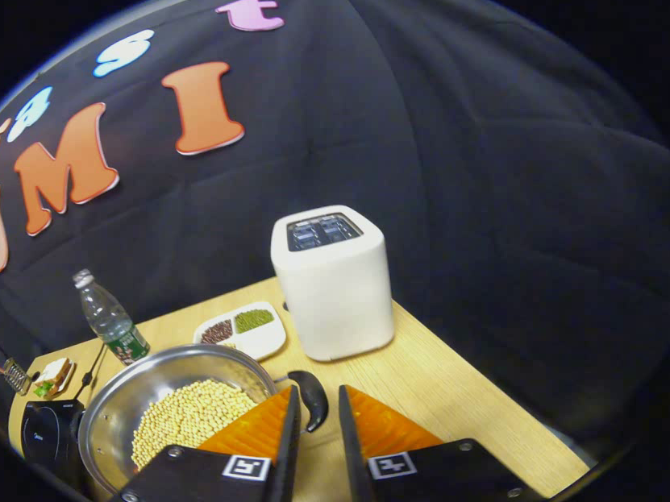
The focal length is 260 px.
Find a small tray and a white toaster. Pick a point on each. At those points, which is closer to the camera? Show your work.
Small tray: pixel (258, 341), depth ≈ 34.7 cm
White toaster: pixel (330, 260), depth ≈ 23.3 cm
Comparison: 23.3 < 34.7
Answer: white toaster
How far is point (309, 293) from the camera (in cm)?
24.6
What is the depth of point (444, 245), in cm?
67.2
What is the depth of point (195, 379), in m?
0.268
